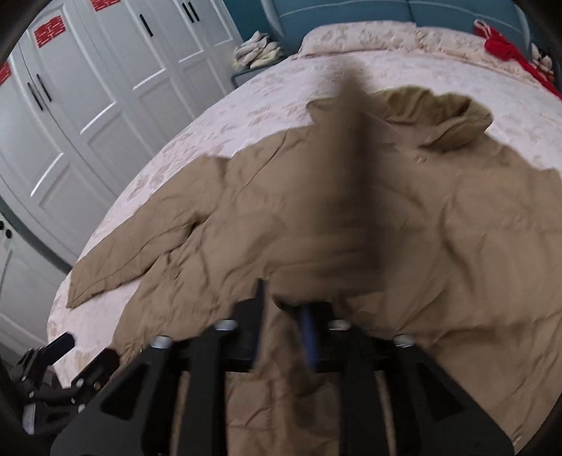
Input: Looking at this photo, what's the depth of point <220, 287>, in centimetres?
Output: 17.3
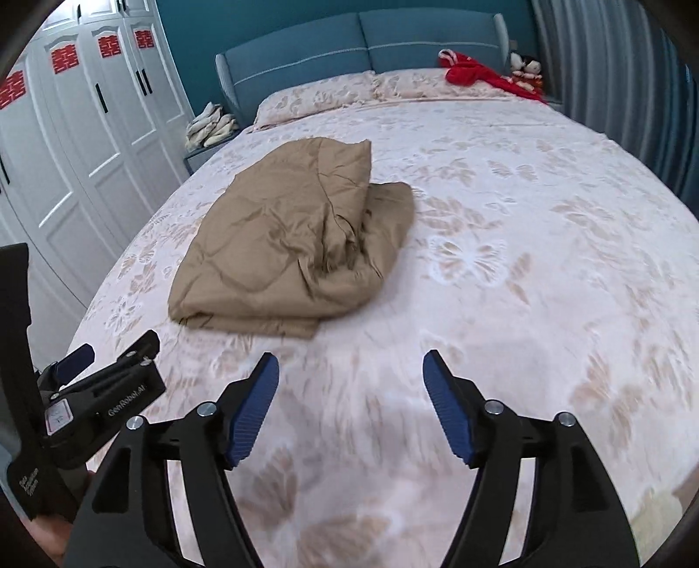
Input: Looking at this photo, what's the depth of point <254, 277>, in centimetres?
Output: 25.4
